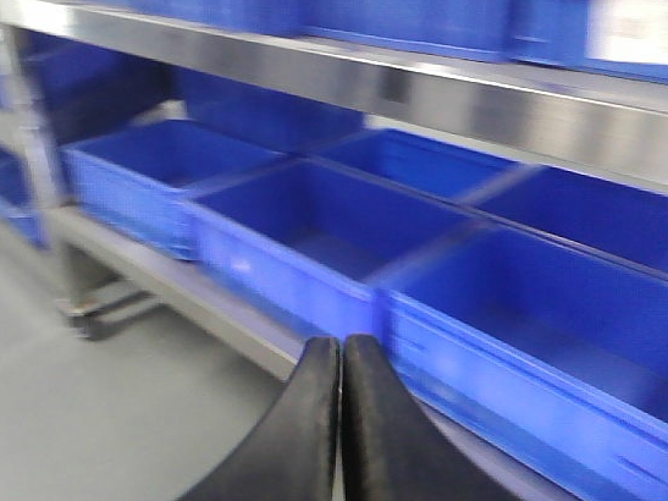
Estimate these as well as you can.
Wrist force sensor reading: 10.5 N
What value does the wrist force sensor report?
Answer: 10.5 N
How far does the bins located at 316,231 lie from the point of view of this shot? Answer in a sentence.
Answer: The distance from the camera to the bins located at 316,231 is 1.38 meters.
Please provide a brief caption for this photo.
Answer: Blue bins on metal shelving
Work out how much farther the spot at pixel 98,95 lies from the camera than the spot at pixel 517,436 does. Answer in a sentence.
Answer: The camera's distance to the spot at pixel 98,95 is greater than its distance to the spot at pixel 517,436 by 0.76 meters.
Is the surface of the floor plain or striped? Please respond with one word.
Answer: Plain
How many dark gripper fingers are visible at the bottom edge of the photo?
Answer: Two fingers
